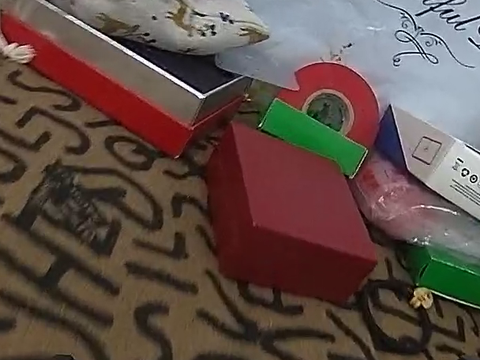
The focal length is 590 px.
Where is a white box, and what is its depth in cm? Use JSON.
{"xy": [469, 178], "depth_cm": 31.6}
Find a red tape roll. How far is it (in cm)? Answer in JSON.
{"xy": [339, 95], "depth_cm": 38.9}
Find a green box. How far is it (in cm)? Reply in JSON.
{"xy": [311, 134], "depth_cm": 32.8}
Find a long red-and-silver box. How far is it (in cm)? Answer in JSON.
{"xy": [115, 75], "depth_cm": 29.8}
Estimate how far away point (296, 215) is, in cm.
26.4
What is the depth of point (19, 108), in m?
0.272
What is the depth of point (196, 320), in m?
0.234
